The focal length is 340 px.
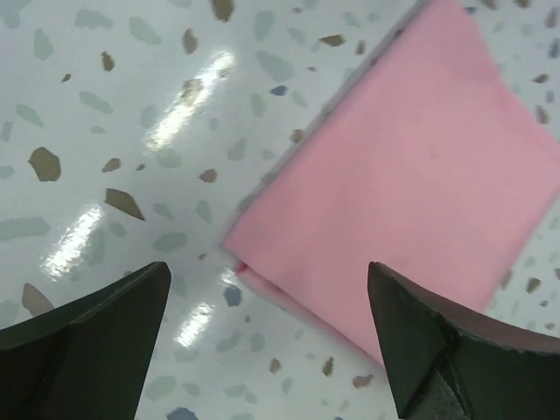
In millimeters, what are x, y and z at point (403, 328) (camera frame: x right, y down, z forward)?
(37, 36, 105)

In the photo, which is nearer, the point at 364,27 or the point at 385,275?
the point at 385,275

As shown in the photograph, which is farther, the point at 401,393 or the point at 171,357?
the point at 171,357

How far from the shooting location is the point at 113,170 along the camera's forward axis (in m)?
0.198

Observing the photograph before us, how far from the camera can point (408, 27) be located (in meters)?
0.238

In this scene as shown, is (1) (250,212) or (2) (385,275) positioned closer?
(2) (385,275)

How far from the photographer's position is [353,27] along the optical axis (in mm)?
239

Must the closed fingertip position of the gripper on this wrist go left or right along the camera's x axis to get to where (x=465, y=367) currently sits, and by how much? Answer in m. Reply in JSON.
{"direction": "right", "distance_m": 0.046}

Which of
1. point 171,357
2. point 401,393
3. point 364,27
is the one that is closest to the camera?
point 401,393

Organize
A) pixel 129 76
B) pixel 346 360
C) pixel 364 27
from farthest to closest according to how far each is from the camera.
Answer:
pixel 346 360 → pixel 364 27 → pixel 129 76

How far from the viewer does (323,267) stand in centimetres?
23.0

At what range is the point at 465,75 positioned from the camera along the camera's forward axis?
25.2 cm

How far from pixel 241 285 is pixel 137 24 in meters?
0.171

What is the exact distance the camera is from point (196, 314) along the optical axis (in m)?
0.224

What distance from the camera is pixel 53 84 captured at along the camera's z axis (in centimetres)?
18.3

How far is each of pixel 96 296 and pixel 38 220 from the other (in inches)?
4.71

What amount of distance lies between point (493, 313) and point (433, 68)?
231 mm

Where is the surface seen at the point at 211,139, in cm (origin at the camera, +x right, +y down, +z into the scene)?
(-4.7, -4.6, 21.5)

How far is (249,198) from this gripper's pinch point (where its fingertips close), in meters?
0.088

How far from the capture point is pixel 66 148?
7.43 inches

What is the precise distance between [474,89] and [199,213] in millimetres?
223

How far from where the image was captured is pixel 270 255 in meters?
0.218

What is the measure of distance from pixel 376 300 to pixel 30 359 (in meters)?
0.110

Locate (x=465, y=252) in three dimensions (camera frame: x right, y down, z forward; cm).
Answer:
(13.7, 3.0, 25.7)

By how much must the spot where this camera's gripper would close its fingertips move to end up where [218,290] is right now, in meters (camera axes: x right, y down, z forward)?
(-0.037, 0.028, 0.079)

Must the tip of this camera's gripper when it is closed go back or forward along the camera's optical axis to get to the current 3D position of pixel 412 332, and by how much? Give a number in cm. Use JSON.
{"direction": "back", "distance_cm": 5.0}

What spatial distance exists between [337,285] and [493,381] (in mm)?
174
